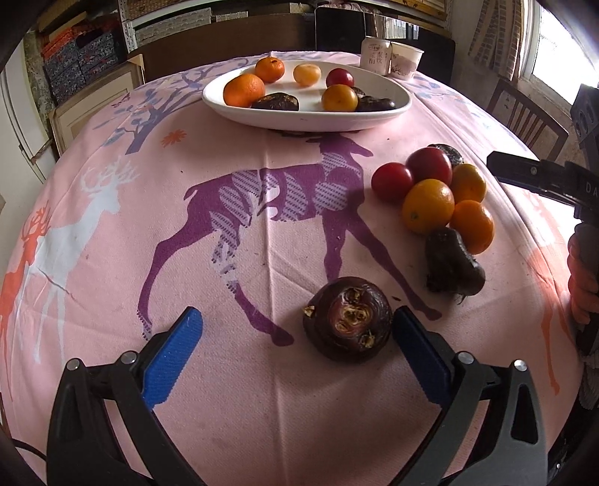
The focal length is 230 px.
Which is closer to the camera if you compare point 116,190 and point 333,360?
point 333,360
Who's closer to the camera, point 384,154 or point 338,192?
point 338,192
What distance separates point 155,141 from the camera? Measure in centimeters. Number only.
21.6
Distance from camera to point 231,193: does it exceed 30 cm?
no
How far away does point 466,114 sit from the point where this was shot? Measure in centimeters. Number only.
27.4
Find the distance between point 155,141 and point 231,193. Measure in centimeters. Number only.
15.6
What distance is there between point 338,192 and point 466,114? Measure in centimeters. Number only.
35.0
